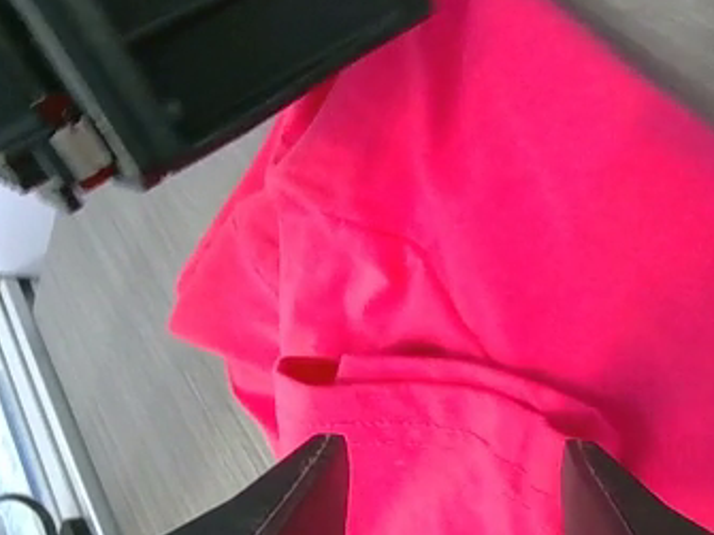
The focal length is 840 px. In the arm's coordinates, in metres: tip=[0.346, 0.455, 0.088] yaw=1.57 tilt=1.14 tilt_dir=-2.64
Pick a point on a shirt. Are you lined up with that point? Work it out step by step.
Shirt: at (634, 316)
Spot straight below the gripper: (629, 443)
Offset right in the image ≈ 0.002 m
Offset up in the image ≈ 0.028 m
Image right, in the arm's axes = (cos(yaw), sin(yaw)) = (cos(1.57), sin(1.57)) = (0.001, 1.000)
Image up, in the arm's axes = (-sin(yaw), cos(yaw)) = (-1.000, 0.001)
Move = offset right × image right + offset up × image up = 0.002 × (0.001, 1.000) + 0.028 × (-1.000, 0.001) = (-0.028, 0.002) m
Goal = tip + move = (0.346, 0.455) + (-0.028, 0.002) = (0.318, 0.457) m
Length of the move = √((-0.028)² + 0.002²) = 0.028 m
Lined up (within 0.02 m)? 0.028 ≥ 0.02, so no
